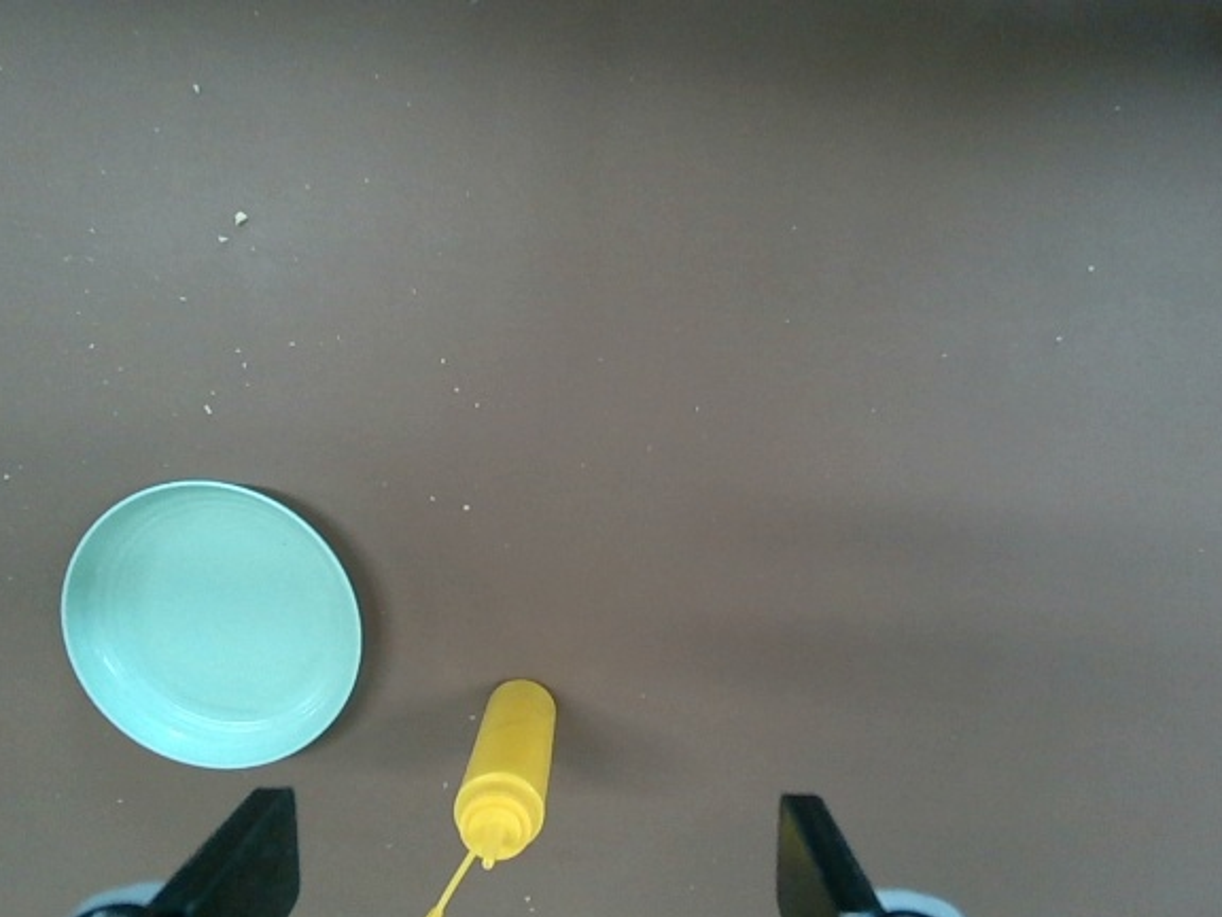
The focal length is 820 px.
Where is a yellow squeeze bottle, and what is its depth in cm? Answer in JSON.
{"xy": [501, 797], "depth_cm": 42.4}
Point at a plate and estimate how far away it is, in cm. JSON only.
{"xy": [208, 610], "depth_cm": 55.2}
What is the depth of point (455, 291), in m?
0.513
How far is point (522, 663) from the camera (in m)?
0.561
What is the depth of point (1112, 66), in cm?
48.3
